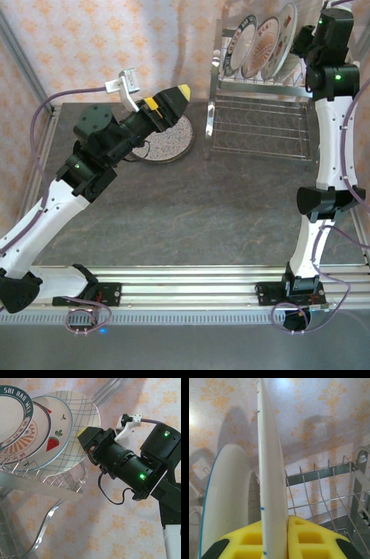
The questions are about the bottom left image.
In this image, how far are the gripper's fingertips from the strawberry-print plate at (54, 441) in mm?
365
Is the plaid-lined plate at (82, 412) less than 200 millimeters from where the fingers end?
No.
